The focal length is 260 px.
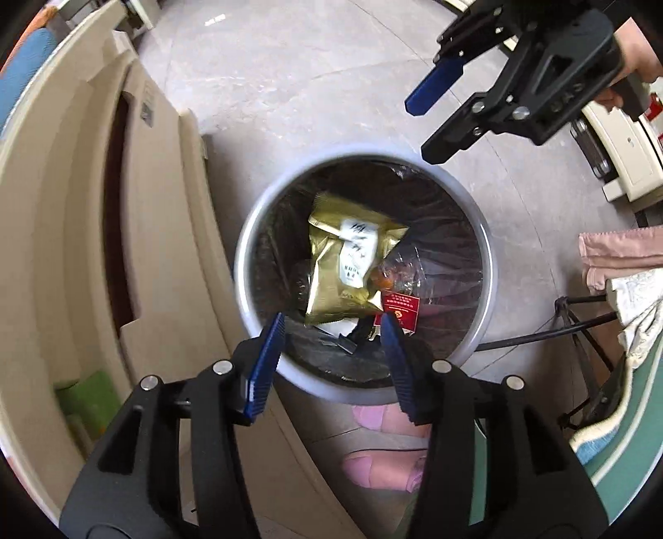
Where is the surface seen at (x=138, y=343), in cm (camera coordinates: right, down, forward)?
(-17.1, 7.3, 16.6)

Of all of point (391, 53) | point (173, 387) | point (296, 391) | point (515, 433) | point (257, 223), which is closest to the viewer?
point (515, 433)

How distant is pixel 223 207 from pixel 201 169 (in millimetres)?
96

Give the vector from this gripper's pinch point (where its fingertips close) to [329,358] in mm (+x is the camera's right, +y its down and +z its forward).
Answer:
(-5, 67, 121)

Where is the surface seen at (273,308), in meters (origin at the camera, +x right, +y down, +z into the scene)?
(-0.060, 0.049, 0.248)

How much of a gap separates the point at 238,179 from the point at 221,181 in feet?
0.140

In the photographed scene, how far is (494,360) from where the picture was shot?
42.1 centimetres

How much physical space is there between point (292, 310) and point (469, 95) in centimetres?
71.9

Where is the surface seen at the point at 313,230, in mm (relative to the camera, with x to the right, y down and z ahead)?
(-24, -34, 305)

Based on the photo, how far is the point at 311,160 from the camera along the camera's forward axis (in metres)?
0.230

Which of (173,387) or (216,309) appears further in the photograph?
(216,309)

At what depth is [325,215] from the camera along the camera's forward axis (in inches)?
11.31

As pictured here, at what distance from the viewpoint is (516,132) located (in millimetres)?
80

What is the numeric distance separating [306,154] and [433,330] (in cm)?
42.4

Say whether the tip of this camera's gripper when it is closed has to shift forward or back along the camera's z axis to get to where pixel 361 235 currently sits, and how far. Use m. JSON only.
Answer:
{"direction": "forward", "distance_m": 0.154}

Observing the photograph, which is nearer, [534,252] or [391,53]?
[534,252]

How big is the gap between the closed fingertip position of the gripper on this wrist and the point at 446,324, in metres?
0.172

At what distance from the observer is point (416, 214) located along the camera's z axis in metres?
0.291

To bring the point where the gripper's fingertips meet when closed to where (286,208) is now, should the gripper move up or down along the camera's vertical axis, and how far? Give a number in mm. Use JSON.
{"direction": "up", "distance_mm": 85}

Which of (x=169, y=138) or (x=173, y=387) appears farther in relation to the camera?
(x=169, y=138)

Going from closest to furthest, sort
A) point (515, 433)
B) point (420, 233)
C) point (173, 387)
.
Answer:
1. point (515, 433)
2. point (173, 387)
3. point (420, 233)

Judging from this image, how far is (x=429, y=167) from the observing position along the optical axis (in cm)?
22.4

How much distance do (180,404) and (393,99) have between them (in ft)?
2.225

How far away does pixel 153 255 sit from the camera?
23.8cm

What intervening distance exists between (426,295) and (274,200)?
0.235 meters

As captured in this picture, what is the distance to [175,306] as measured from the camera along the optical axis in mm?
247

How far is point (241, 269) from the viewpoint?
211 mm
